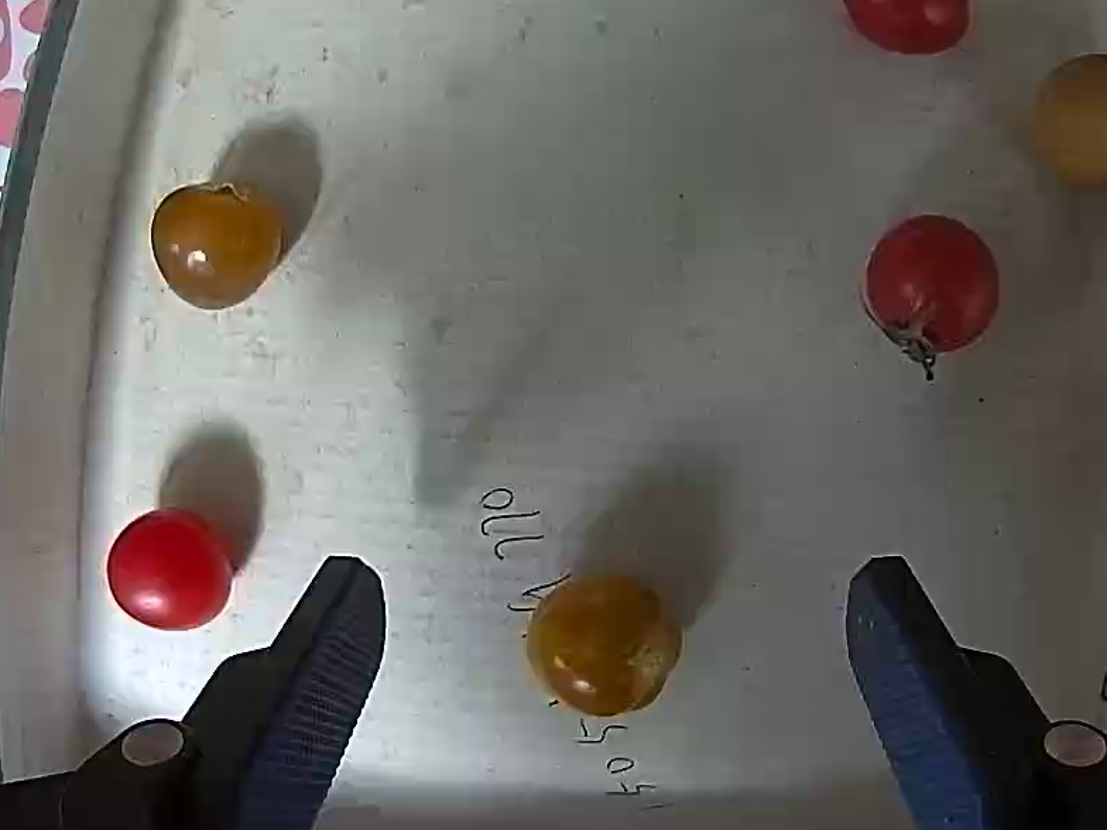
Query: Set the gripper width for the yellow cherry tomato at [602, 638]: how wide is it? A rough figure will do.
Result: 22 millimeters
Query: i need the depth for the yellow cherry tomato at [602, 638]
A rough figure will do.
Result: 124 millimeters
